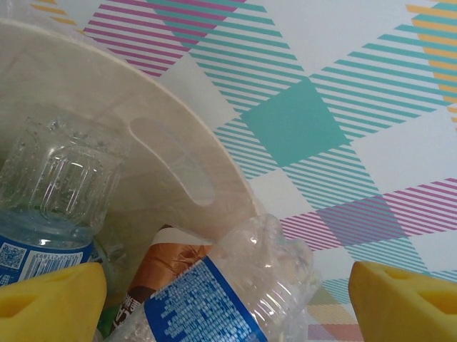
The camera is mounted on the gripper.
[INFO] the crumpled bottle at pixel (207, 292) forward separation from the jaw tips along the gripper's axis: 1.2 in
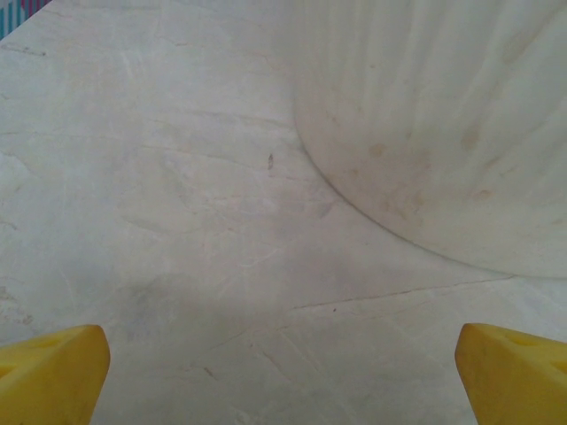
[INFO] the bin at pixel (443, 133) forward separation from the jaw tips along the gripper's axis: 1.5 in
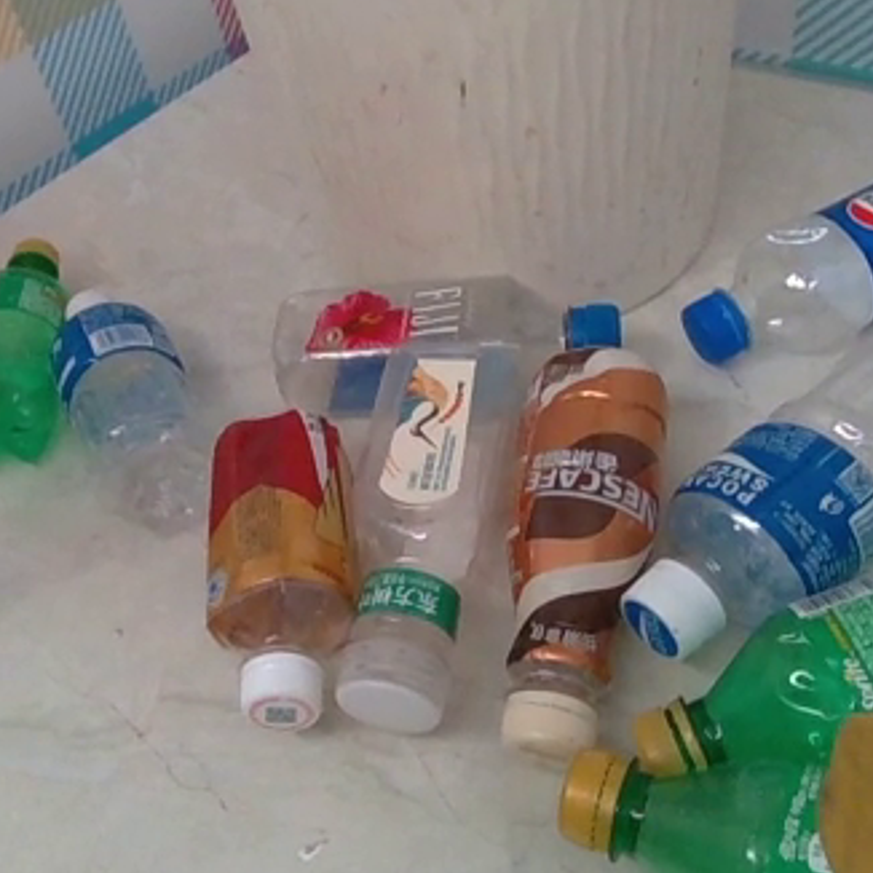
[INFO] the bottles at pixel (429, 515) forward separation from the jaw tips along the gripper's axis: 10.6 in
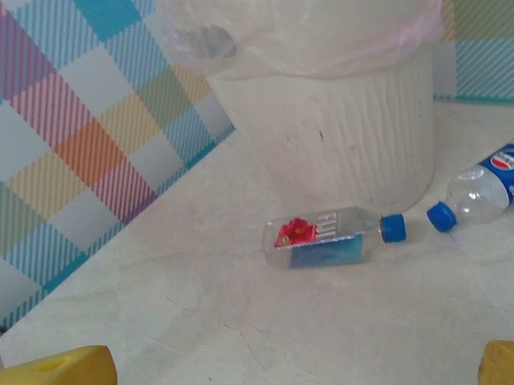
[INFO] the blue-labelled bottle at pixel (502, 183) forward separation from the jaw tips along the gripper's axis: 11.2 in
